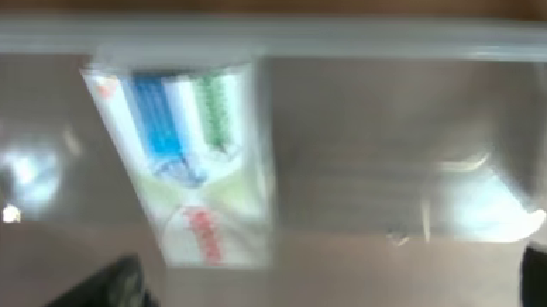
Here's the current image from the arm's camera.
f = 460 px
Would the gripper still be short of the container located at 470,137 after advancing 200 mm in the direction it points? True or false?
false
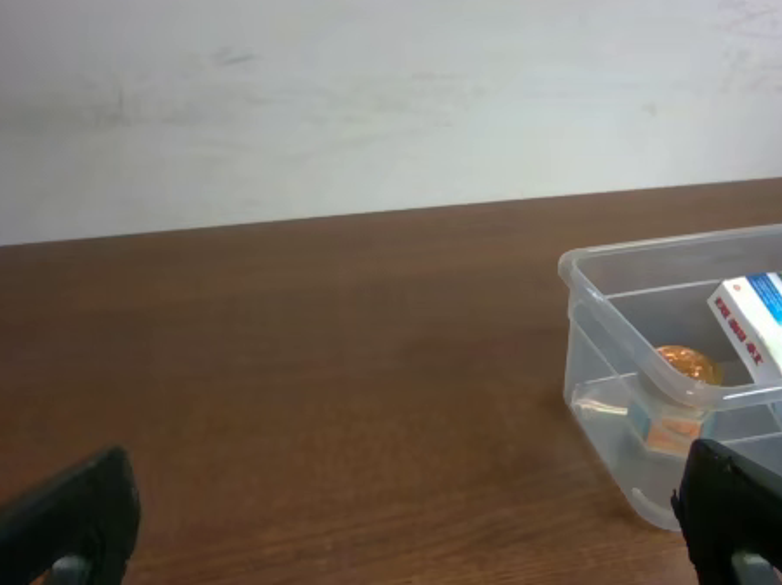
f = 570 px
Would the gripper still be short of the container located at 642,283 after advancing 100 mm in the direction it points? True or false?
true
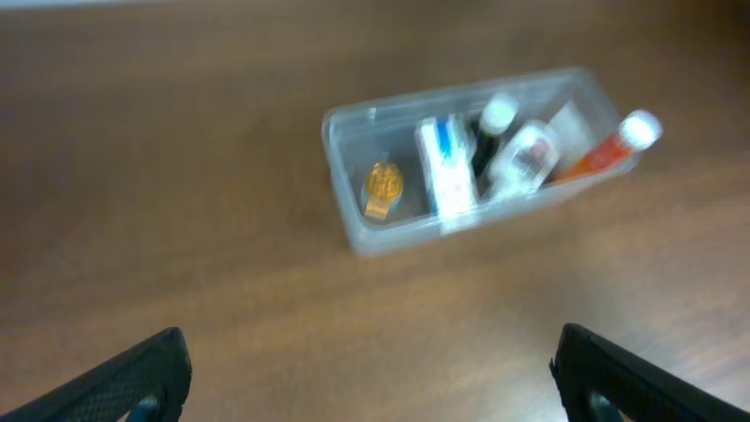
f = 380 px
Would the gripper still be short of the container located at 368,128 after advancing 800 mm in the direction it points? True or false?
false
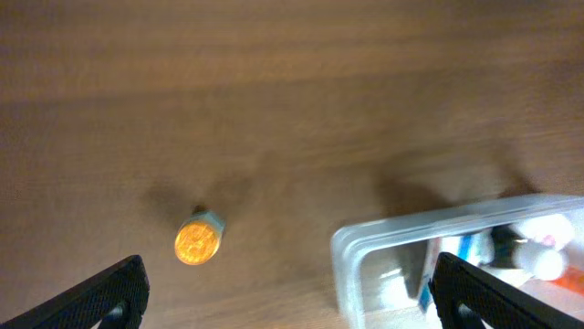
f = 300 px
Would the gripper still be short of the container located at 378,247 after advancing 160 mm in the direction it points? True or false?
false
